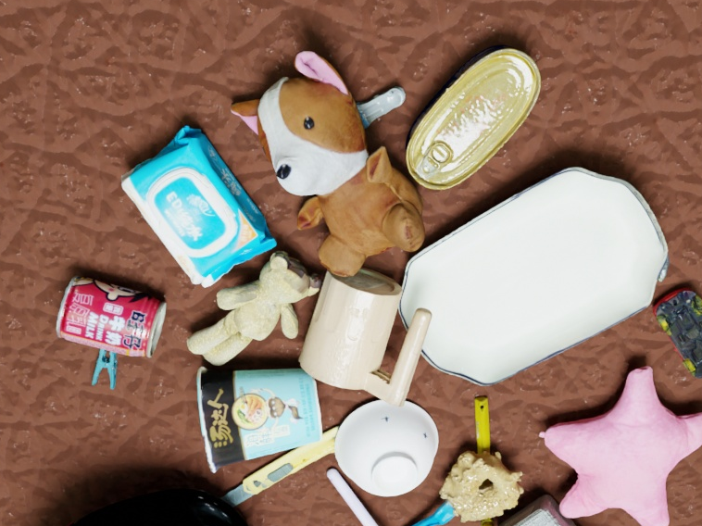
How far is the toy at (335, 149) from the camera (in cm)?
78.2
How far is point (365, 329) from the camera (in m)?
0.810
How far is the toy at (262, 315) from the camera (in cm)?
87.0
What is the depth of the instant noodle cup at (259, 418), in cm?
89.4
